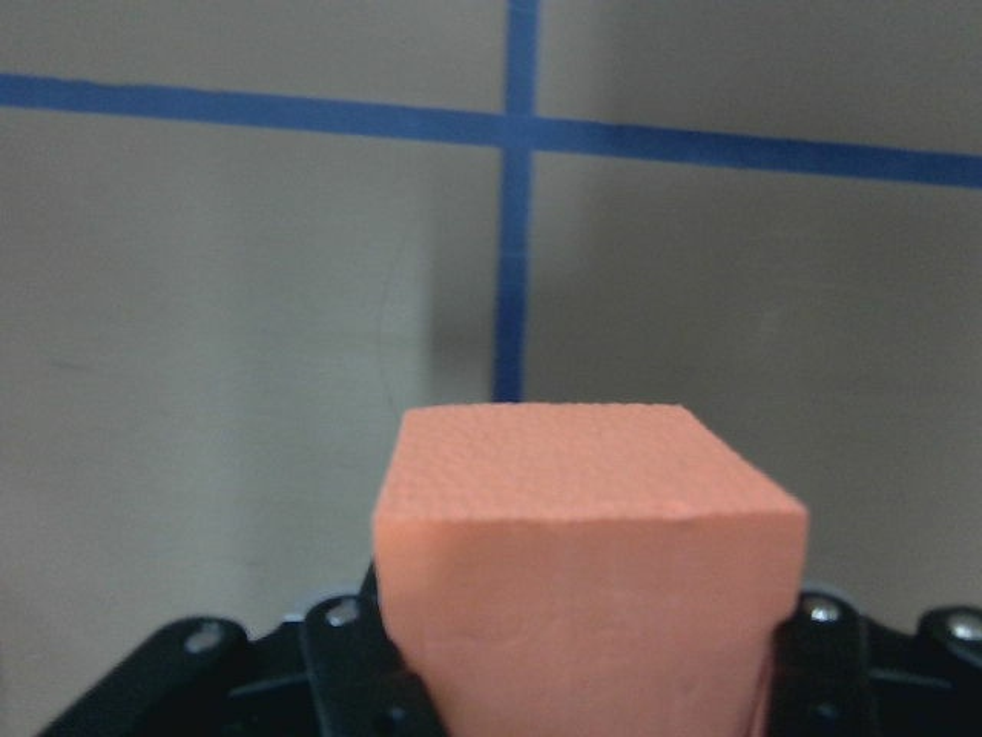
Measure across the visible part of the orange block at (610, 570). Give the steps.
Physical size ~ 5.8 cm
Endpoints: (376, 570), (800, 570)
Apparent size = 800 - 376 = 424 px
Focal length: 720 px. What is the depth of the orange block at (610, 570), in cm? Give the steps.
Depth = focal length * physical size / apparent size = 720 * 5.8 / 424 = 9.8 cm
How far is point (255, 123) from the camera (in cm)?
22.9
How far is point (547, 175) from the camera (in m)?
0.23
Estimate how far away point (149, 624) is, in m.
0.26
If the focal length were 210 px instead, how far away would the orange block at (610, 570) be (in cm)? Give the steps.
Depth = focal length * physical size / apparent size = 210 * 5.8 / 424 = 2.9 cm
